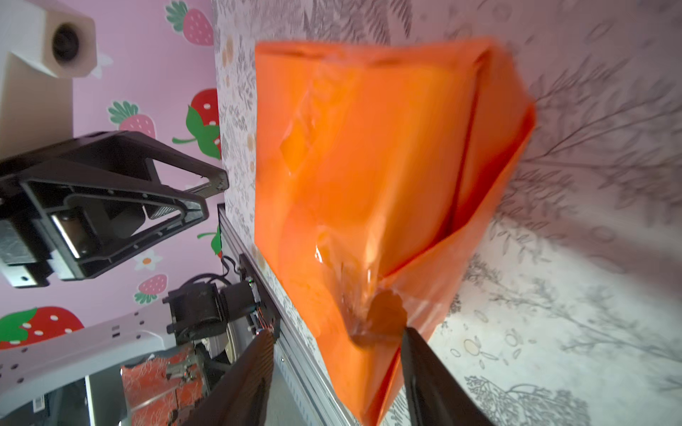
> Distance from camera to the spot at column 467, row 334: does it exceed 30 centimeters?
no
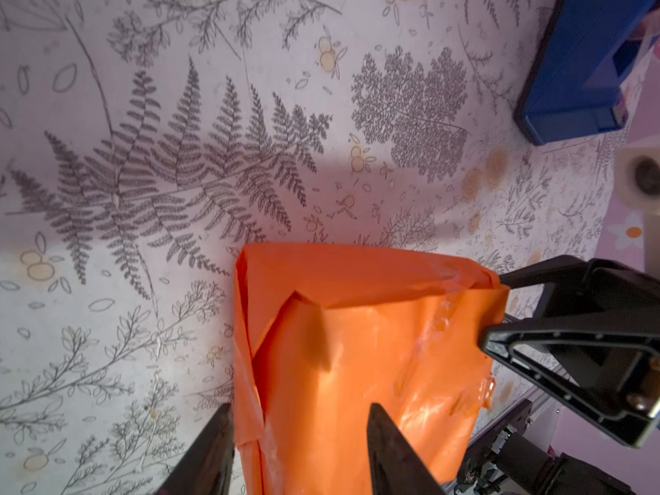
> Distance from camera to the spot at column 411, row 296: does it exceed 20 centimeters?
no
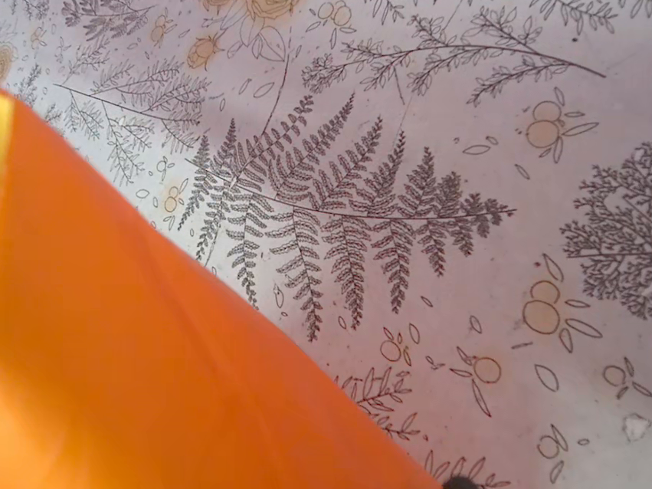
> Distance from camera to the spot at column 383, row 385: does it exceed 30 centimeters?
no
